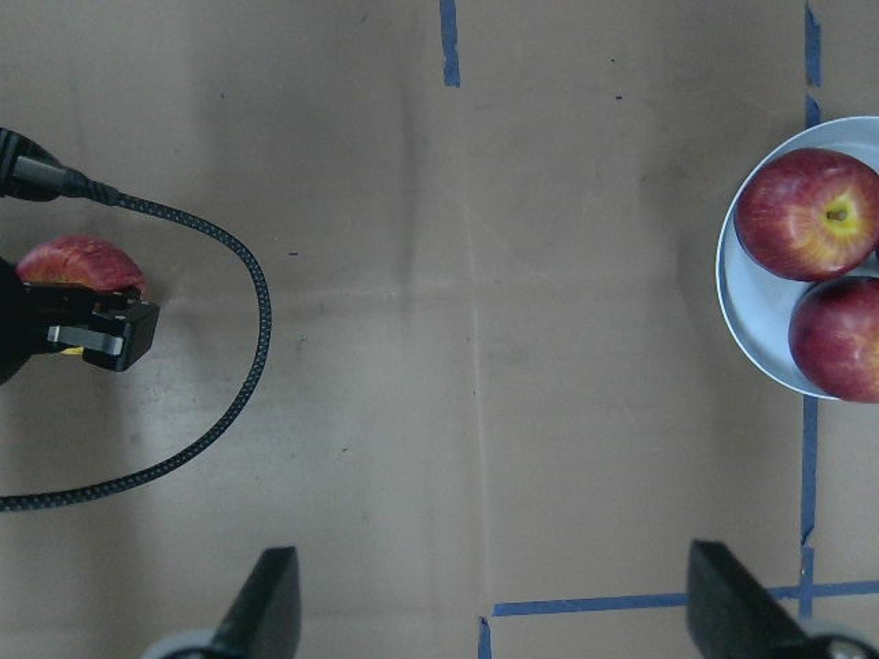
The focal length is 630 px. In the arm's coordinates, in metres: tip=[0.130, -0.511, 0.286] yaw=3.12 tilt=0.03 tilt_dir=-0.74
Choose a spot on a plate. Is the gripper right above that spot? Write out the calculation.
Plate: at (758, 301)
Going straight down, the gripper lands at: (469, 382)
Gap right in the image ≈ 0.195 m
Gap up in the image ≈ 0.053 m
Image right, in the arm's axes = (cos(yaw), sin(yaw)) = (cos(3.12), sin(3.12)) = (-1.000, 0.022)
Image up, in the arm's axes = (-sin(yaw), cos(yaw)) = (-0.022, -1.000)
Move = gap right · image right + gap up · image up = 0.195 · (-1.000, 0.022) + 0.053 · (-0.022, -1.000) = (-0.196, -0.049) m
Target = tip + move = (0.130, -0.511) + (-0.196, -0.049) = (-0.066, -0.560) m
Distance to move = √((-0.196)² + (-0.049)²) = 0.202 m
Lined up (within 0.02 m)? 0.202 ≥ 0.02, so no
